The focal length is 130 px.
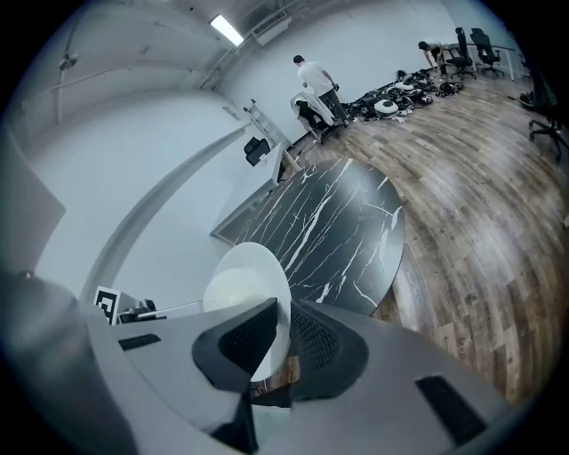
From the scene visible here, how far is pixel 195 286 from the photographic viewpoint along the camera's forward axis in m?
1.030

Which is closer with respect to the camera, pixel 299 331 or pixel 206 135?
pixel 299 331

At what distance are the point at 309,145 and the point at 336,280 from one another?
3533 millimetres

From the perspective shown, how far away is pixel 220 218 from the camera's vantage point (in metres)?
1.352

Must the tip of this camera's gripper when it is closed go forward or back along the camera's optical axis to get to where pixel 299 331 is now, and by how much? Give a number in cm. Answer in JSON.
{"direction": "back", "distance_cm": 2.4}

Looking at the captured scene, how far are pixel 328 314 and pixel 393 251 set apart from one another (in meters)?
0.229

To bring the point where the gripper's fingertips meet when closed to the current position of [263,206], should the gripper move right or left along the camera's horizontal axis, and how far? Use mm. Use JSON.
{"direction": "left", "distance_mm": 118}

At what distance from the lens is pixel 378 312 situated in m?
0.651

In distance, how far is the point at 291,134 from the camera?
11.552 feet

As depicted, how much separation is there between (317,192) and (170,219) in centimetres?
136.4

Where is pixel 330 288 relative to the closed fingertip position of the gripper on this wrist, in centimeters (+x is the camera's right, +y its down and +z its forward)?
(10.4, 7.1, 15.9)

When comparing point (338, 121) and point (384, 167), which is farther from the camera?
point (338, 121)

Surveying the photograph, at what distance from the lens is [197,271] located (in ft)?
3.639

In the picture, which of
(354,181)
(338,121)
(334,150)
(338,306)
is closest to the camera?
(338,306)

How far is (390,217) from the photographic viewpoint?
250mm

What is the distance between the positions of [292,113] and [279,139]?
86.8cm

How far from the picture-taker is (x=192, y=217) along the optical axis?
1.265 meters

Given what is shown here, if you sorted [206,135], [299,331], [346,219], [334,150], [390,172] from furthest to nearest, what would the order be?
[334,150], [206,135], [390,172], [346,219], [299,331]

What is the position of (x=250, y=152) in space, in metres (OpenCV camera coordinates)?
(-0.599, -1.346, 2.089)

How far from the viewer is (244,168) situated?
2.323 metres

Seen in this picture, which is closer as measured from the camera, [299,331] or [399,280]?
[299,331]

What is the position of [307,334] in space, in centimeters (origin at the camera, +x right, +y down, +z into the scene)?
(1.5, 6.9, 7.5)

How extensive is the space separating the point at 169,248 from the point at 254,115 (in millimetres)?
4022

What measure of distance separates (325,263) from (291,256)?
0.122 metres

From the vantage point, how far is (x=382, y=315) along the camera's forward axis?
2.039 feet

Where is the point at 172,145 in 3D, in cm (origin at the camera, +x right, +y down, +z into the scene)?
(-136.0, -103.4, 118.1)

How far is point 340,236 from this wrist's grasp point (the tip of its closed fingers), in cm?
25.9
